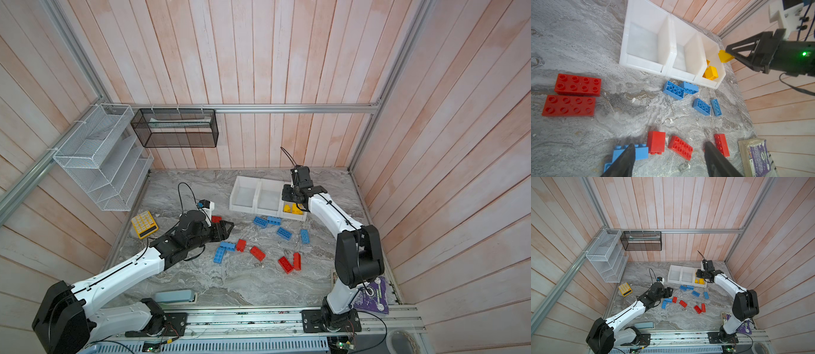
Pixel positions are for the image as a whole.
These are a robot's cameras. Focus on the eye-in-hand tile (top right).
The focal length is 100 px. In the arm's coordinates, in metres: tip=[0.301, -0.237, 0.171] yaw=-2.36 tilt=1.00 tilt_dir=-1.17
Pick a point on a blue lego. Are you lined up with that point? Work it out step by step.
Blue lego: at (640, 150)
Where the gripper would land if lowered straight down: (632, 143)
Error right in the picture ≈ 0.011 m
Error up in the picture ≈ -0.011 m
Picture right, in the arm's axes = (cos(yaw), sin(yaw)) = (cos(-2.36), sin(-2.36)) = (-0.710, -0.704)
Picture up, in the arm's axes = (-sin(yaw), cos(yaw)) = (0.704, -0.710)
Move = error right · picture right + error up · picture up = 0.011 · (-0.710, -0.704) + (-0.011) · (0.704, -0.710) = (-0.016, 0.000) m
Goal = tip + move = (0.301, -0.237) + (-0.016, 0.000) = (0.285, -0.237) m
Distance to move = √((-0.016)² + 0.000²) = 0.016 m
Lined up (within 0.02 m)? 0.016 < 0.02, so yes
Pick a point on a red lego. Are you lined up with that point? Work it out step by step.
Red lego: at (656, 142)
Where the gripper would land if lowered straight down: (632, 143)
Error right in the picture ≈ 0.043 m
Error up in the picture ≈ 0.004 m
Picture right, in the arm's axes = (cos(yaw), sin(yaw)) = (cos(-2.36), sin(-2.36)) = (-0.710, -0.704)
Picture up, in the arm's axes = (-sin(yaw), cos(yaw)) = (0.704, -0.710)
Move = error right · picture right + error up · picture up = 0.043 · (-0.710, -0.704) + 0.004 · (0.704, -0.710) = (-0.028, -0.033) m
Goal = tip + move = (0.301, -0.237) + (-0.028, -0.033) = (0.273, -0.270) m
Distance to move = √((-0.028)² + (-0.033)²) = 0.043 m
Lined up (within 0.02 m)? 0.043 ≥ 0.02, so no
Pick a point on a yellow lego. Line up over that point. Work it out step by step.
Yellow lego: at (724, 56)
Where the gripper would land if lowered straight down: (632, 143)
Error right in the picture ≈ 0.208 m
Error up in the picture ≈ 0.221 m
Picture right, in the arm's axes = (cos(yaw), sin(yaw)) = (cos(-2.36), sin(-2.36)) = (-0.710, -0.704)
Picture up, in the arm's axes = (-sin(yaw), cos(yaw)) = (0.704, -0.710)
Move = error right · picture right + error up · picture up = 0.208 · (-0.710, -0.704) + 0.221 · (0.704, -0.710) = (0.008, -0.303) m
Goal = tip + move = (0.301, -0.237) + (0.008, -0.303) = (0.309, -0.540) m
Distance to move = √(0.008² + (-0.303)²) = 0.303 m
Lined up to begin with (within 0.02 m)? 0.303 ≥ 0.02, so no
